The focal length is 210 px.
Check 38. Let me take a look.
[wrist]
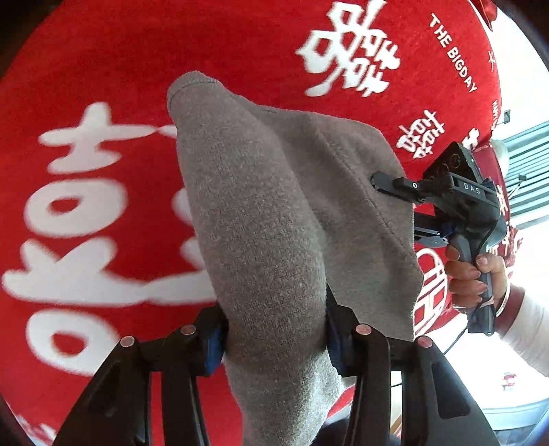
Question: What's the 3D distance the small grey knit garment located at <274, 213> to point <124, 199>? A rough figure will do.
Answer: 0.18 meters

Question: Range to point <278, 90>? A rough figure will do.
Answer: 0.24 meters

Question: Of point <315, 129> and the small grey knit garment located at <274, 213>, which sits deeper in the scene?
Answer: Point <315, 129>

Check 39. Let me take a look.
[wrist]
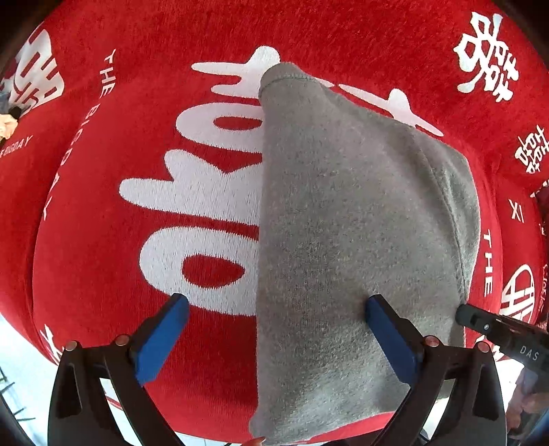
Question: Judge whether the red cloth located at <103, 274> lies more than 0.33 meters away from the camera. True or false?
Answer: False

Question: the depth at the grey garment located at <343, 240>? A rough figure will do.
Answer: 0.10 meters

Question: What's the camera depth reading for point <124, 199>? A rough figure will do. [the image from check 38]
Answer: 0.18 meters

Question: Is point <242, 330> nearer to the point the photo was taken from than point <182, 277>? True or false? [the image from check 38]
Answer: True

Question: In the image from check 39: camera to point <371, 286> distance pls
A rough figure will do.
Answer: 0.10 meters

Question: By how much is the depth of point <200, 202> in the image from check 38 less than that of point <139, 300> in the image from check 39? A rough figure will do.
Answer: 0.04 meters

